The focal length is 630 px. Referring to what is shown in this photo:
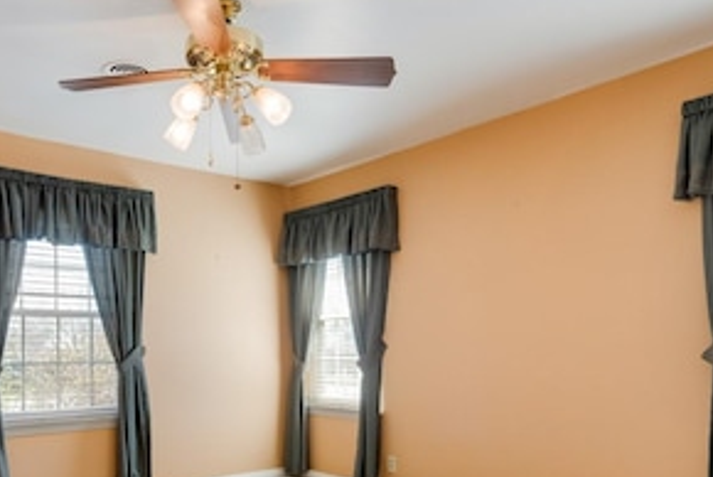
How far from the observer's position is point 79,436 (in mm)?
4170

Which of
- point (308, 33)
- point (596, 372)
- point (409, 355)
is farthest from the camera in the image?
point (409, 355)

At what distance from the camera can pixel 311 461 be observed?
17.4 ft

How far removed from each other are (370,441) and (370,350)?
0.70m

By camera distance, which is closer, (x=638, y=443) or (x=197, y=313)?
(x=638, y=443)

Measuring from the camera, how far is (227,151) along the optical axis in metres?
4.90

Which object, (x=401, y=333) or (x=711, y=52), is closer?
(x=711, y=52)

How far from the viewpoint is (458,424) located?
4326 mm

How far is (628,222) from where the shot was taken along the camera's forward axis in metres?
3.73

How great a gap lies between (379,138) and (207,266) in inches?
67.2

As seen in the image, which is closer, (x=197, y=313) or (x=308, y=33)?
(x=308, y=33)

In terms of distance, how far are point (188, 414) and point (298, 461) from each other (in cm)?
109

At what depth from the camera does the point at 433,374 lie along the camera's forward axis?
4.52 metres

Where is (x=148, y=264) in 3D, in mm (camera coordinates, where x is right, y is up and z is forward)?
(-1651, -220, 4775)

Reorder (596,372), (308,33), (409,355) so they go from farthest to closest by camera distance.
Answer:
(409,355)
(596,372)
(308,33)

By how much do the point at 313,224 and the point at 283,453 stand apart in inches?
79.9

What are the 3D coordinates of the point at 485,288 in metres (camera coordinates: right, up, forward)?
(0.81, -0.37, 4.32)

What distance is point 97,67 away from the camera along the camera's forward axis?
3.32 m

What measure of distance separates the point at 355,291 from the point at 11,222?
2.58 m

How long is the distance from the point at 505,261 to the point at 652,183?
0.94m

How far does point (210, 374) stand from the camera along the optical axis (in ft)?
16.4

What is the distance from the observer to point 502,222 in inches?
169

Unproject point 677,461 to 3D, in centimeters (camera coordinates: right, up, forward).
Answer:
(162, -118, 335)
